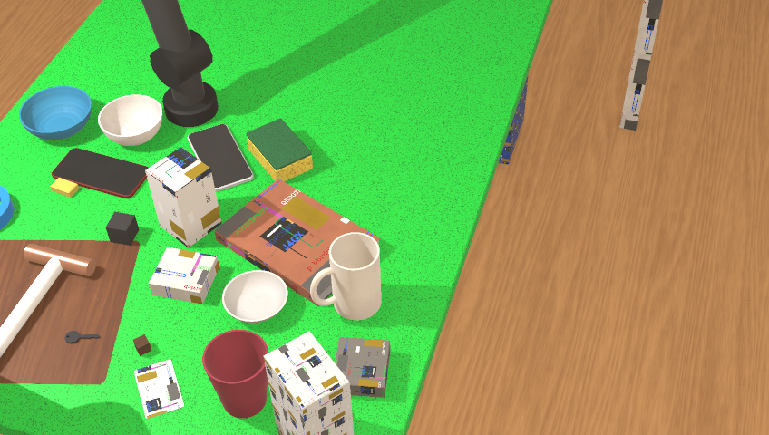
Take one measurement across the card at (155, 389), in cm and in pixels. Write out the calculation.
True size ≈ 5.3 cm
Opposite edges: (140, 394), (177, 383)
Size in the image = √((177 - 140)² + (394 - 383)²) = 39 px
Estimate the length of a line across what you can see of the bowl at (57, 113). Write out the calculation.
True size ≈ 11.9 cm
Opposite edges: (19, 113), (90, 113)
Size in the image = 90 - 19 = 71 px
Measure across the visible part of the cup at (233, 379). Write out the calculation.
True size ≈ 11.8 cm
Opposite edges: (233, 416), (235, 330)
Size in the image = √((235 - 233)² + (416 - 330)²) = 86 px
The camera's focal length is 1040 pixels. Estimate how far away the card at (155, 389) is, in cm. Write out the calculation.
Depth = focal length · true size / size in the image = 1040 · 5.3 / 39 = 141.3 cm
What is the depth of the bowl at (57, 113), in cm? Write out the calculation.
Depth = focal length · true size / size in the image = 1040 · 11.9 / 71 = 174.3 cm
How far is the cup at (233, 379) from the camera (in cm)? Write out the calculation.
Depth = focal length · true size / size in the image = 1040 · 11.8 / 86 = 142.7 cm
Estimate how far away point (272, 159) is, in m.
1.710
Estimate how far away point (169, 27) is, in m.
1.704
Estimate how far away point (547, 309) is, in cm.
272.0
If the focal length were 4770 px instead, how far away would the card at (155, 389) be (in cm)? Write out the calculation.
Depth = focal length · true size / size in the image = 4770 · 5.3 / 39 = 648.2 cm
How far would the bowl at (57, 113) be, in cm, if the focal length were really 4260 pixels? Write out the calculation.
Depth = focal length · true size / size in the image = 4260 · 11.9 / 71 = 714.0 cm
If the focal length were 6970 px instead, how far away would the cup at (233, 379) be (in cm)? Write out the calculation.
Depth = focal length · true size / size in the image = 6970 · 11.8 / 86 = 956.3 cm
